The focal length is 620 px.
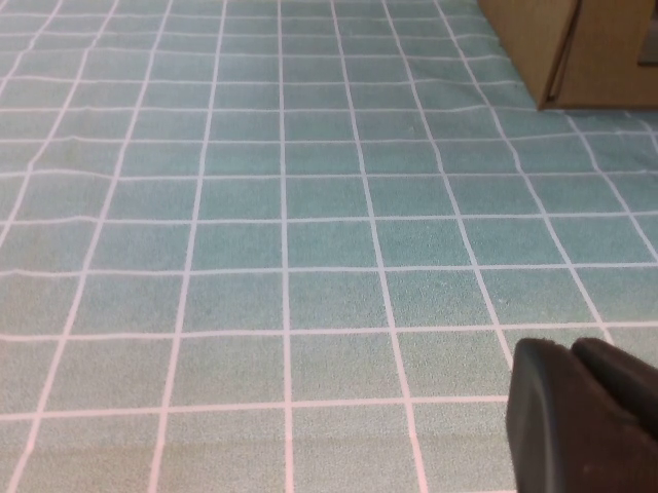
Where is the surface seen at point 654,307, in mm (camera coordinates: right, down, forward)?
(154, 25, 293)

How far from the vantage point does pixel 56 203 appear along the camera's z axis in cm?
33.3

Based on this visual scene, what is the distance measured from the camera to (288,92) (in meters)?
0.43

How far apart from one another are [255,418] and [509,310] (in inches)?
5.00

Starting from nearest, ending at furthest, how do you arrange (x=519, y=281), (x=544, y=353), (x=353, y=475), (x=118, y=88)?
(x=544, y=353)
(x=353, y=475)
(x=519, y=281)
(x=118, y=88)

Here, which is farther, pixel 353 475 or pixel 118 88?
pixel 118 88

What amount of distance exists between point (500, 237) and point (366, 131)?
0.12m

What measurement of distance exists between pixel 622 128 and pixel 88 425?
1.180 ft

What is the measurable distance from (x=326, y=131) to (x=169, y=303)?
167 millimetres

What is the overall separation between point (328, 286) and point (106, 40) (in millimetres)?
307

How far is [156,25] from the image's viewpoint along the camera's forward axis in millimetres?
504

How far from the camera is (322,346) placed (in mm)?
268

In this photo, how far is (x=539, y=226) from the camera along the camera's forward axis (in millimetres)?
333

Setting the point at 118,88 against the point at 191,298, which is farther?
the point at 118,88

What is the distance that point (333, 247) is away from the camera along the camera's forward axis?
0.32 m

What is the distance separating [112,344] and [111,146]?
0.506 ft

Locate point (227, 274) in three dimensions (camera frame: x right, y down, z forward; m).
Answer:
(-0.046, 0.010, 0.298)

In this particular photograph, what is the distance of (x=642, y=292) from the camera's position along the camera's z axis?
30.0 cm

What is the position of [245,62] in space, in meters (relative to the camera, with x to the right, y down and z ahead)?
(-0.057, -0.143, 0.462)

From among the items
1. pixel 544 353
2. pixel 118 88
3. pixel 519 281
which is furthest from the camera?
pixel 118 88

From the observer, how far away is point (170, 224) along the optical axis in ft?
1.06

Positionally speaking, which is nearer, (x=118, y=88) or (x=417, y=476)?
(x=417, y=476)

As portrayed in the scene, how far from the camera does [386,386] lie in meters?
0.25
